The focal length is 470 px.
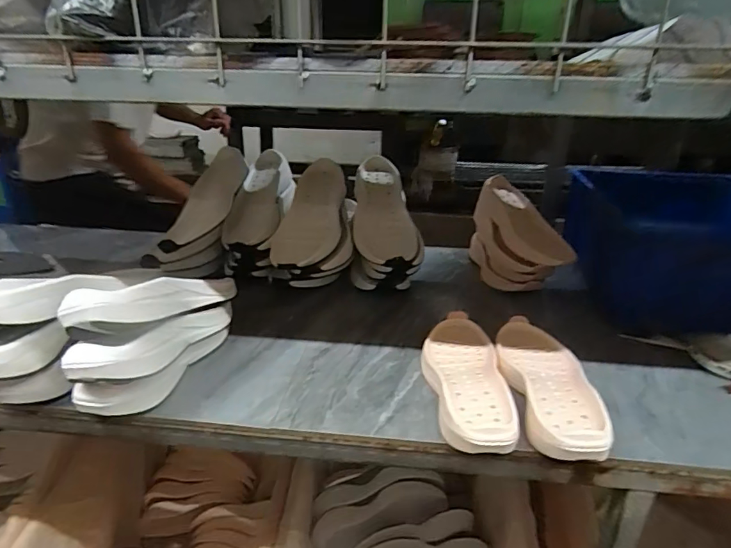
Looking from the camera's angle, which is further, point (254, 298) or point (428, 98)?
point (254, 298)

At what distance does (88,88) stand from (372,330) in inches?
20.28

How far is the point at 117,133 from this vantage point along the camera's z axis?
1276mm

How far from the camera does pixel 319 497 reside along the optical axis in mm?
1073

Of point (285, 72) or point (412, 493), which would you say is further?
point (412, 493)

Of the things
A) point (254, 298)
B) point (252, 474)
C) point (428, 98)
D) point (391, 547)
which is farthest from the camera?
point (252, 474)

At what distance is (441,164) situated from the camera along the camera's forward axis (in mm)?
1670

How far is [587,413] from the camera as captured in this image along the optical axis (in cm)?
52.2

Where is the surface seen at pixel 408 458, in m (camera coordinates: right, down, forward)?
(0.048, 0.206, 0.530)

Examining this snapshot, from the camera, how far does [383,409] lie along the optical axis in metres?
0.572

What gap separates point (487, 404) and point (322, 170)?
2.001ft

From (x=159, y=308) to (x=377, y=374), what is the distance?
0.287 meters

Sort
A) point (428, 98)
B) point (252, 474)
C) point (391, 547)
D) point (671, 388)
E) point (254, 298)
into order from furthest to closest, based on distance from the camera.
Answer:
point (252, 474) > point (391, 547) > point (254, 298) > point (671, 388) > point (428, 98)

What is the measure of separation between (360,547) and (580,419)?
69.4 cm

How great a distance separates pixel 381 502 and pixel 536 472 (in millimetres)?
622

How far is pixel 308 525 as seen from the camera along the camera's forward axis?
1.055m

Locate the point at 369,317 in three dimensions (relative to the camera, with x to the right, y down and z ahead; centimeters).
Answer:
(0.6, 7.5, 81.9)

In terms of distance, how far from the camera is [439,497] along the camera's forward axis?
3.500 feet

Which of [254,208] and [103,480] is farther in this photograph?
[103,480]

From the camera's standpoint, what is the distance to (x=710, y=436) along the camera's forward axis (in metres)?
0.535

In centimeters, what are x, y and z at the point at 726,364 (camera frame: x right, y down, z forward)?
(47.7, 12.0, 62.7)

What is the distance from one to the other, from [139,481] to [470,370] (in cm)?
107.2

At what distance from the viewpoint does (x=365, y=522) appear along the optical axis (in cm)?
102.8
